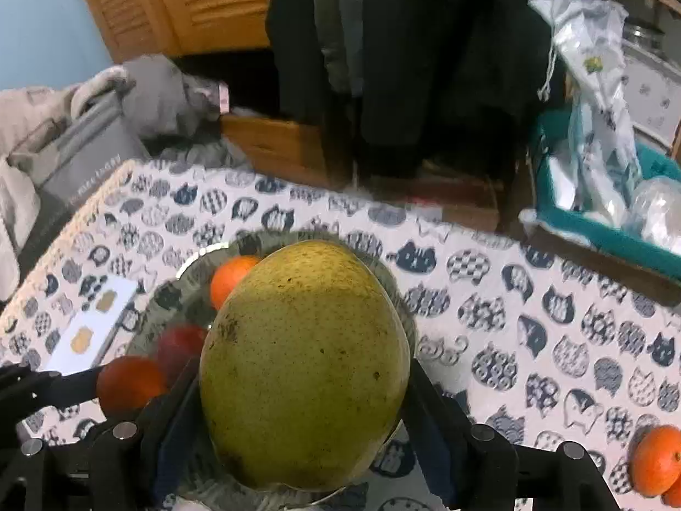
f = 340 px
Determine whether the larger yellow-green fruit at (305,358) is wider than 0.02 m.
yes

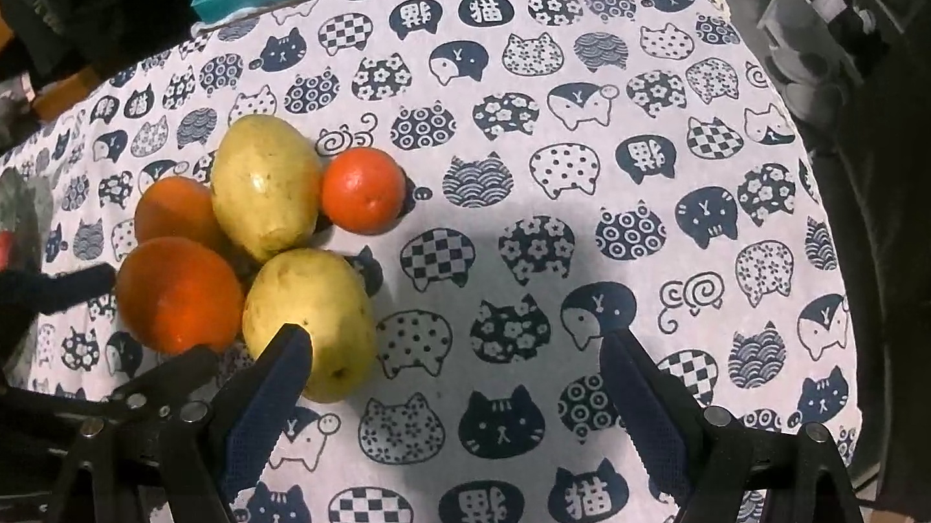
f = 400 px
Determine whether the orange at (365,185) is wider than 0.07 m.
no

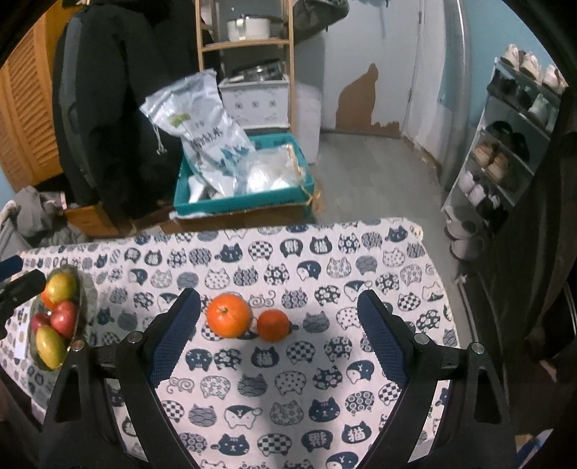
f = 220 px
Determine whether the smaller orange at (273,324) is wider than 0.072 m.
no

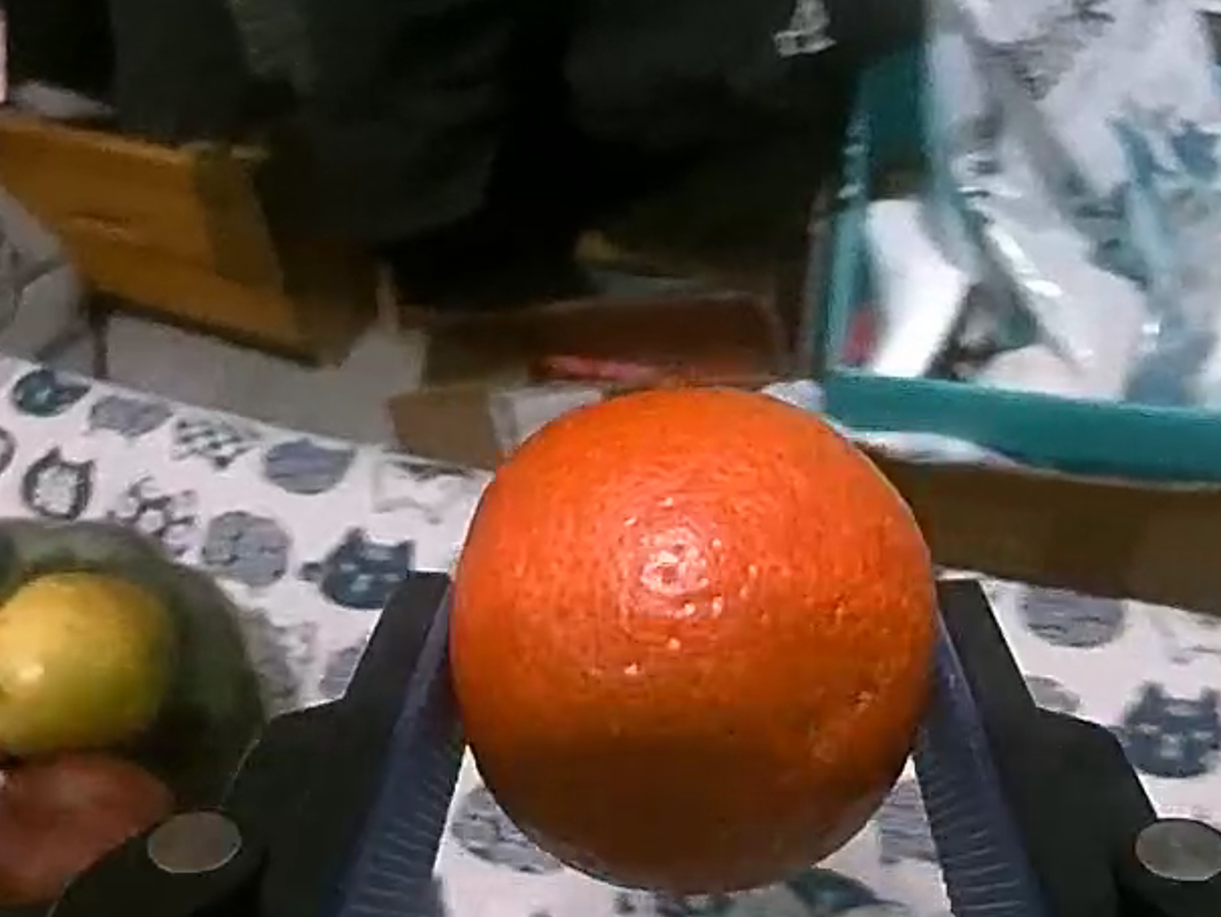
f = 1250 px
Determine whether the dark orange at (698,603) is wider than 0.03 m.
yes

